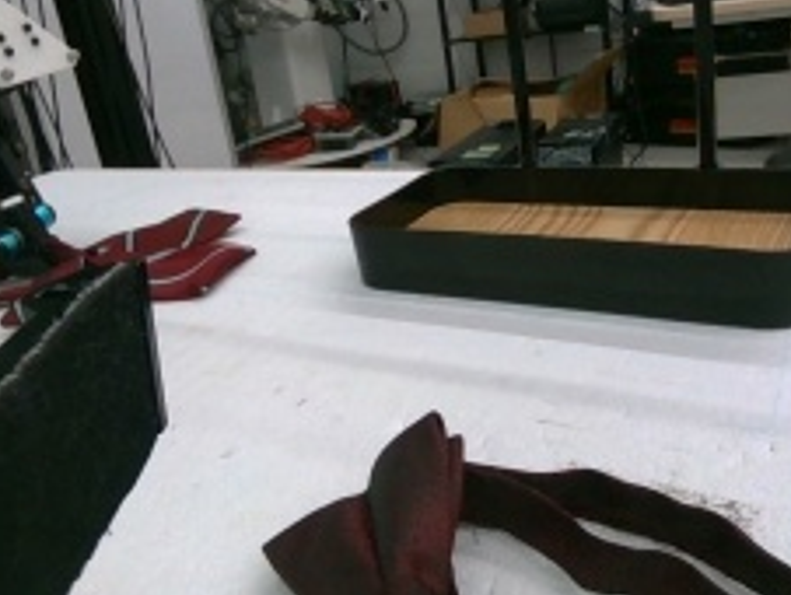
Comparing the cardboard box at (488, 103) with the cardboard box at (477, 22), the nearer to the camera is the cardboard box at (488, 103).
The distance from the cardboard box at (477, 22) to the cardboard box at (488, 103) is 62.8cm.
